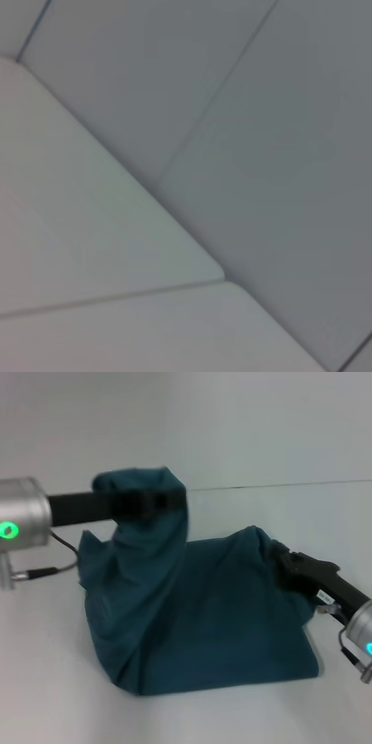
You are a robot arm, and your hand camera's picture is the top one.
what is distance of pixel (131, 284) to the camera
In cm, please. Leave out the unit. 68
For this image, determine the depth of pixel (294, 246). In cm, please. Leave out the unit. 81
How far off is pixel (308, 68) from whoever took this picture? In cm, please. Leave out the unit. 82
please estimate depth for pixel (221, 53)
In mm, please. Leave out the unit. 892
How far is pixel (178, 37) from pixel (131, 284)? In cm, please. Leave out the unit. 43
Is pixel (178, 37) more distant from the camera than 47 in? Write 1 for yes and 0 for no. 0
